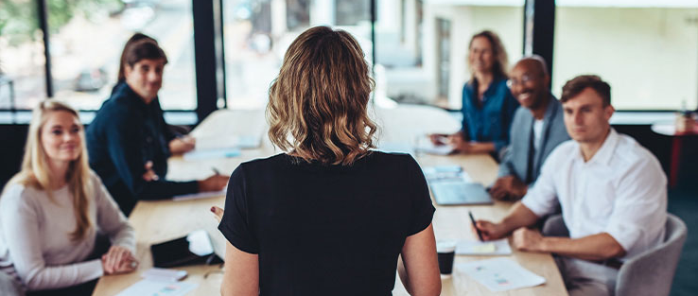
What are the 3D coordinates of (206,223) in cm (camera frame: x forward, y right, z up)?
(271, -55, -29)

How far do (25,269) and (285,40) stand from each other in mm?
4418

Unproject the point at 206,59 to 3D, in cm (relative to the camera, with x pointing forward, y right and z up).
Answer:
(605, -122, 76)

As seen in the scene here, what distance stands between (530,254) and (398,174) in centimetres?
110

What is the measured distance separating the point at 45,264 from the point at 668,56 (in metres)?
5.49

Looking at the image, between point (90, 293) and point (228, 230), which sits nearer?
point (228, 230)

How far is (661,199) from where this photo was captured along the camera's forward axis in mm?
2485

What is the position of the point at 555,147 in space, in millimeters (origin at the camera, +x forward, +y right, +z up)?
(3251, 948, 4)

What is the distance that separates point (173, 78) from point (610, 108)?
4.45 meters

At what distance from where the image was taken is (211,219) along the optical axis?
2742 mm

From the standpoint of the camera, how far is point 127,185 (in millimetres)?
3056

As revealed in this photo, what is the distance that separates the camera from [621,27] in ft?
20.3

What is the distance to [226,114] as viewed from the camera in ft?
17.3

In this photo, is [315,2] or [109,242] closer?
[109,242]

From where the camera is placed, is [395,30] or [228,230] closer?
[228,230]

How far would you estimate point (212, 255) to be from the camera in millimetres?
2330

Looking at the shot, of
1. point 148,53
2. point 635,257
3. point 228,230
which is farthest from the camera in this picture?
point 148,53

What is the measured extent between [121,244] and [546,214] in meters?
1.64

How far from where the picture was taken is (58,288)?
7.84 ft

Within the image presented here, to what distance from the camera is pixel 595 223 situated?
2.66m

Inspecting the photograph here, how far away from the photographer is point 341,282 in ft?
4.97

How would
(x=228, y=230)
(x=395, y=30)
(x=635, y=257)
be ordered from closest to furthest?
(x=228, y=230) < (x=635, y=257) < (x=395, y=30)

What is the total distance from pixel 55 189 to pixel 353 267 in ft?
4.77
